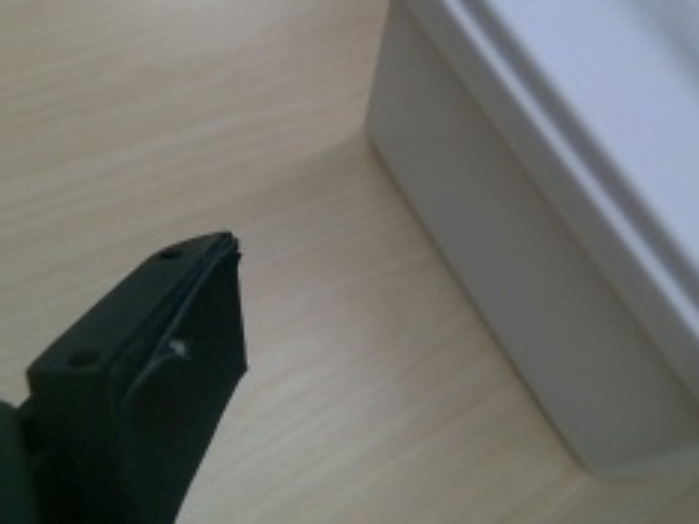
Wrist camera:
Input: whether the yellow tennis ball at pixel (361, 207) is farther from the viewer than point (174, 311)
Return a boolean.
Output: No yellow tennis ball in view, so I can't say.
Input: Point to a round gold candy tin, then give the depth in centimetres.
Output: I can't spot any round gold candy tin.
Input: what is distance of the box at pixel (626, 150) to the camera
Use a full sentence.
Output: The depth of the box at pixel (626, 150) is 18.2 cm.
